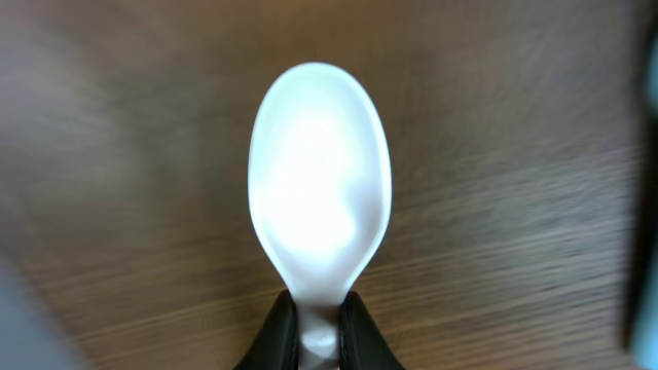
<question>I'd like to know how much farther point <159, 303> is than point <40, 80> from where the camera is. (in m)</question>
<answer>0.027</answer>
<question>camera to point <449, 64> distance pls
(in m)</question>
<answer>0.099</answer>
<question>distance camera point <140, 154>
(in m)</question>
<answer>0.107</answer>
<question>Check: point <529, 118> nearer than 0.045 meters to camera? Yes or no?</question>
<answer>no</answer>
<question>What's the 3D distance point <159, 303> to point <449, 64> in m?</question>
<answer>0.131</answer>
